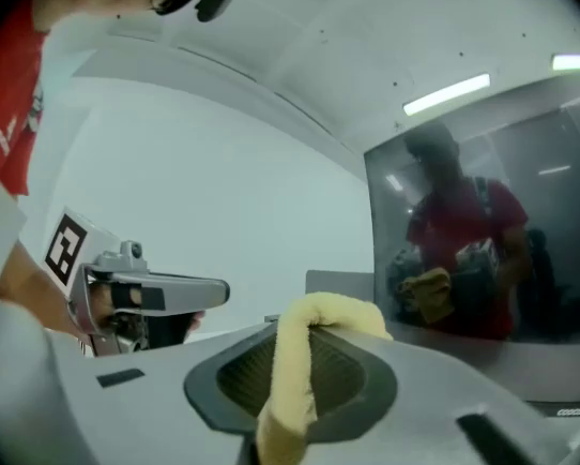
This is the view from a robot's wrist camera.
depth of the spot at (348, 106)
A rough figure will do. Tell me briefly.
The spot at (348, 106) appears at a camera distance of 2.2 m.
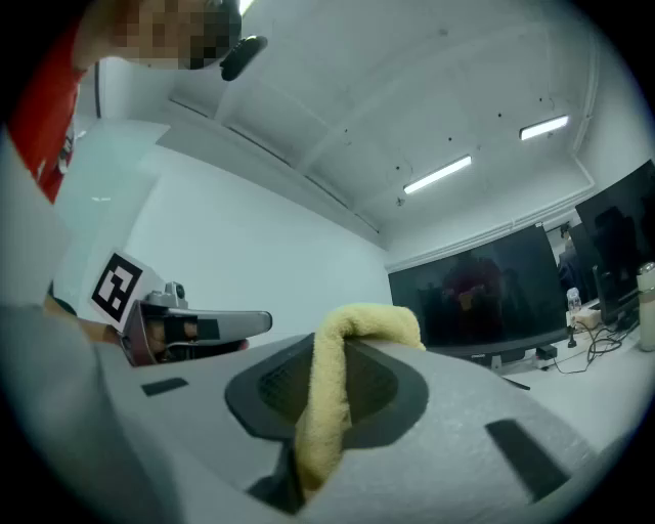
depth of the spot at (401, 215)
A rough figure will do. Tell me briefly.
The spot at (401, 215) appears at a camera distance of 3.8 m.
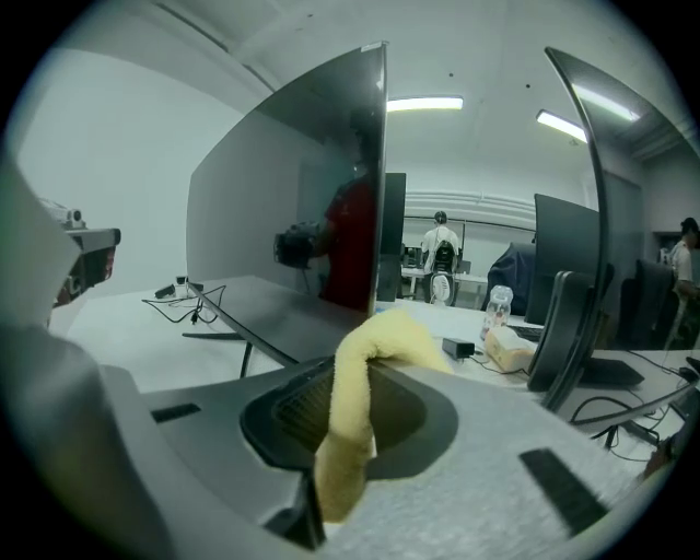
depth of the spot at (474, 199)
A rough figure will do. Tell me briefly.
The spot at (474, 199) appears at a camera distance of 2.2 m.
